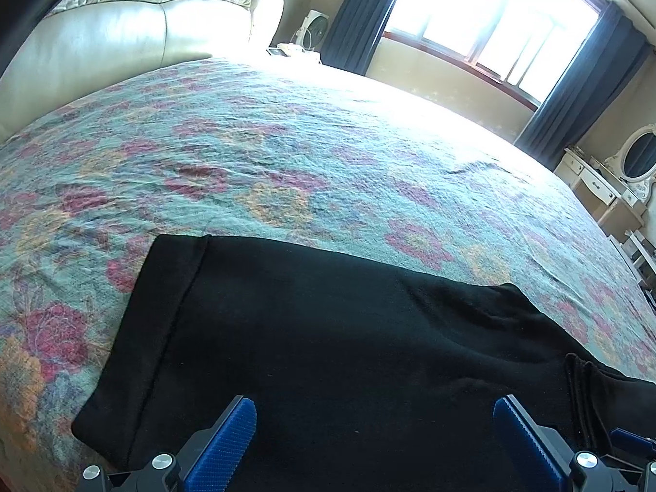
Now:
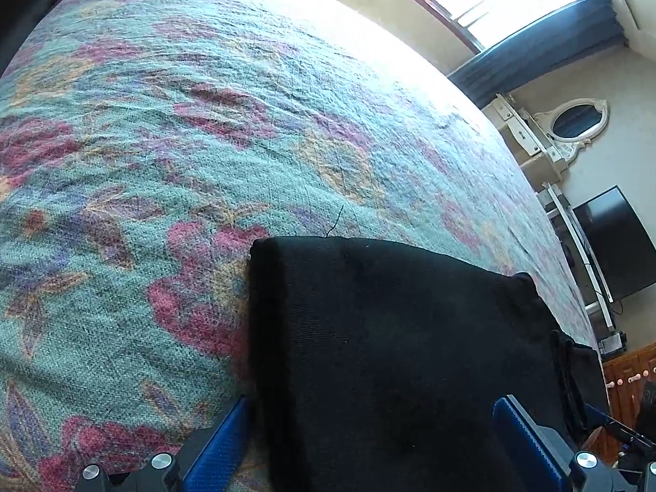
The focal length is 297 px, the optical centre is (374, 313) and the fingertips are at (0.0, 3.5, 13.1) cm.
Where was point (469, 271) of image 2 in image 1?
[357, 263]
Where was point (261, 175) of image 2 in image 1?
[198, 212]
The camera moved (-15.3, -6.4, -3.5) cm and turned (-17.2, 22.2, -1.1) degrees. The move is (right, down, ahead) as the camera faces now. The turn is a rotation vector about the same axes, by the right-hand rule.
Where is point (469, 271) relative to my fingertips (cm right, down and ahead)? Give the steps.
Match in image 1: (357, 263)
Lens distortion: small
With the camera's turn undone = (357, 263) rotated by (17.2, -22.2, 1.1) degrees = (224, 148)
Shift in x = 224 - 469 = -245 px
Pixels from centre = 224 - 374 = -150 px
Depth = (focal length * move right - pixels from centre * move ahead) / shift = (297 * (-15.3) - (-150) * (-3.5)) / (-245) = (-4544.1 - 525) / (-245) = -5069.1 / (-245) = 20.7 cm
Right of the camera ~ 6.9 cm
Down from the camera ~ -3.1 cm
From the fingertips = (right, down, depth) - fingertips = (6.9, -3.1, 20.7) - (0.0, 3.5, 13.1) = (6.9, -6.6, 7.6) cm
Would closing now pinch that exact spot? no
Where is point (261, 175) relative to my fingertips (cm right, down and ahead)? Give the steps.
Match in image 1: (198, 212)
Lens distortion: too large to triangulate
Estimated depth ~ 14.3 cm
Right of the camera ~ -6.3 cm
Down from the camera ~ -7.7 cm
From the fingertips = (right, down, depth) - fingertips = (-6.3, -7.7, 14.3) - (0.0, 3.5, 13.1) = (-6.3, -11.2, 1.2) cm
Would closing now pinch that exact spot? no
